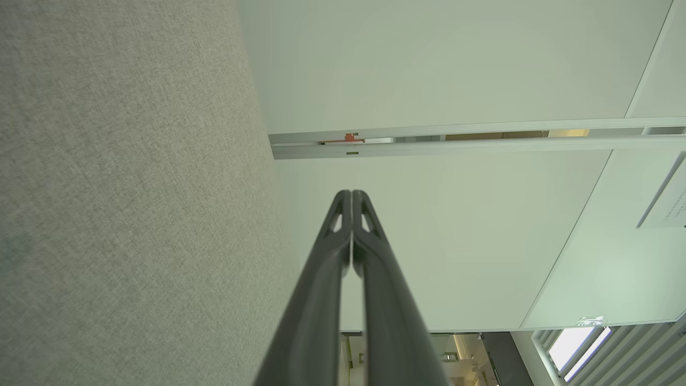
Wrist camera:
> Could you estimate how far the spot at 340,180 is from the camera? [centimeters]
It's 80.8 centimeters away.
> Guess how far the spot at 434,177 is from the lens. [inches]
About 30.8 inches.
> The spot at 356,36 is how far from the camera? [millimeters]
609 millimeters or so.
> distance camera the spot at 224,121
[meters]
It's roughly 0.274 meters from the lens.
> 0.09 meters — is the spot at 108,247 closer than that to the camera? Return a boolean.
false
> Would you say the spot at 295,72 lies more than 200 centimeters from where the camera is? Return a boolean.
false
